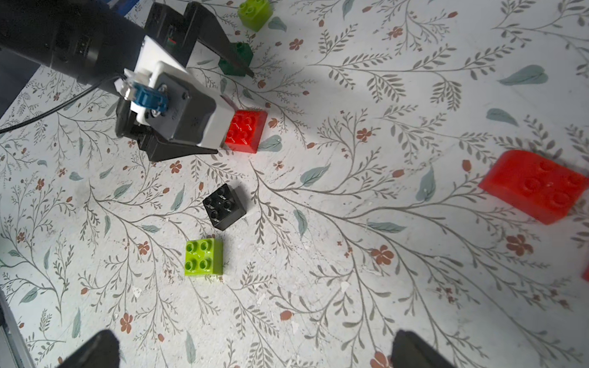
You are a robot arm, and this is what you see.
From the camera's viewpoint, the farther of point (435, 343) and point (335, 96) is point (335, 96).
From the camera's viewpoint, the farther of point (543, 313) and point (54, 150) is point (54, 150).
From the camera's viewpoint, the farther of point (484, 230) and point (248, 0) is point (248, 0).
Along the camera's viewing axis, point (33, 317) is 12.3 in out.
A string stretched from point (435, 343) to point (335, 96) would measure 8.7 in.
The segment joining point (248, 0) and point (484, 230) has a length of 14.0 in.
